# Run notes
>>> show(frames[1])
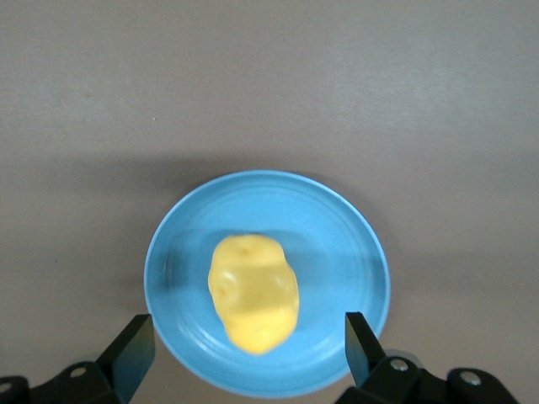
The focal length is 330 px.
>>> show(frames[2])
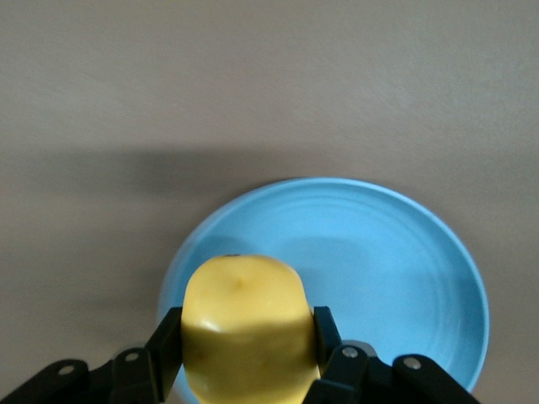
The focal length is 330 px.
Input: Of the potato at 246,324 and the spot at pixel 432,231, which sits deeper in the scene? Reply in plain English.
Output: Of the potato at 246,324 and the spot at pixel 432,231, the one with the larger depth is the spot at pixel 432,231.
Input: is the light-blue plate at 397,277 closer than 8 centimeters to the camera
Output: No
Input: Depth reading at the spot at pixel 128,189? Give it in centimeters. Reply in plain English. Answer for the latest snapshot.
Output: The spot at pixel 128,189 lies at roughly 21.2 centimeters from the camera.
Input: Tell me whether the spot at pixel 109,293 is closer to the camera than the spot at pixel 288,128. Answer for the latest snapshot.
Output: No
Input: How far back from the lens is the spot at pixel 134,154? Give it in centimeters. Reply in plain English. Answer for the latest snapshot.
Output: The camera is separated from the spot at pixel 134,154 by 20.7 centimeters.
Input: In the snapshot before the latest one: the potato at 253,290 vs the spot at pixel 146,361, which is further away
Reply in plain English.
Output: Comparing the spot at pixel 146,361 and the potato at 253,290, the more distant object is the potato at 253,290.
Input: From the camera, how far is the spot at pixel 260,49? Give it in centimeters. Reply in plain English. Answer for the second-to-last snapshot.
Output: From the lens, the spot at pixel 260,49 is about 24.5 centimeters away.
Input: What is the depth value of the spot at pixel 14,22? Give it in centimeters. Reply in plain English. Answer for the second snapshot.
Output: Along the camera's viewing axis, the spot at pixel 14,22 is 19.6 centimeters out.
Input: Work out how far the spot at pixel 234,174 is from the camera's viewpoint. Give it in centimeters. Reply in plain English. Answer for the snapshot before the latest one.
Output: The camera sees the spot at pixel 234,174 at a depth of 24.4 centimeters.
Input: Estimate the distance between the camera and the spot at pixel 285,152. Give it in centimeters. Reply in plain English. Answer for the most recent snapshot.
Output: The depth of the spot at pixel 285,152 is 20.0 centimeters.
